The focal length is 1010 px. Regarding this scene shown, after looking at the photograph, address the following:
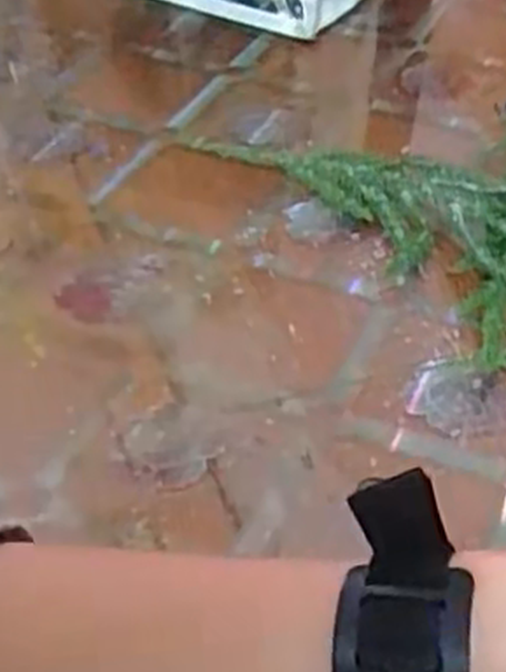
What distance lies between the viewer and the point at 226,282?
476 millimetres

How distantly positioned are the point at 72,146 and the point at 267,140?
0.350 feet

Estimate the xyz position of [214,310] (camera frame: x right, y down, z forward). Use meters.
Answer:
(-0.017, -0.012, 0.462)

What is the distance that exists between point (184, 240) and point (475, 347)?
0.490 feet

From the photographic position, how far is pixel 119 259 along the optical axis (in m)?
0.483

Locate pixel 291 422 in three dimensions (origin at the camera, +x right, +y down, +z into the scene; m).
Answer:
(0.016, 0.035, 0.419)

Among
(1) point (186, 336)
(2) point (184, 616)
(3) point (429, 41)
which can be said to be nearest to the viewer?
(2) point (184, 616)

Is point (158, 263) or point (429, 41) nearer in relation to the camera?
point (158, 263)

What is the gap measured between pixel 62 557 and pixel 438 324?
8.63 inches

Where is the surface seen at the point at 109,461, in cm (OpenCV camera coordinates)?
(-5.6, 4.8, 40.2)

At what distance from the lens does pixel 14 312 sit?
457 millimetres

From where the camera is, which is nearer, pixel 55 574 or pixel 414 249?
pixel 55 574

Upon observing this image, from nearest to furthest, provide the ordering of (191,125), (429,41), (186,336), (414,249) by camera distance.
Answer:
1. (186,336)
2. (414,249)
3. (191,125)
4. (429,41)

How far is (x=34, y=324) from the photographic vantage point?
0.454 metres

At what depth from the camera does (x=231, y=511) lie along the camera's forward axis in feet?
1.283

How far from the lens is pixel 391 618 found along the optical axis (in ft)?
0.862

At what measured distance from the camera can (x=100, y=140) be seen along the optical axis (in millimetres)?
553

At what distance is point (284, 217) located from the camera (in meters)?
0.513

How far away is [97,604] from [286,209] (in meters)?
0.275

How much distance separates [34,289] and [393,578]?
255mm

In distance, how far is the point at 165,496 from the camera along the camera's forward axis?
15.47 inches

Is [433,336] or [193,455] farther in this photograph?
[433,336]

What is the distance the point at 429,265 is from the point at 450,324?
0.042 m
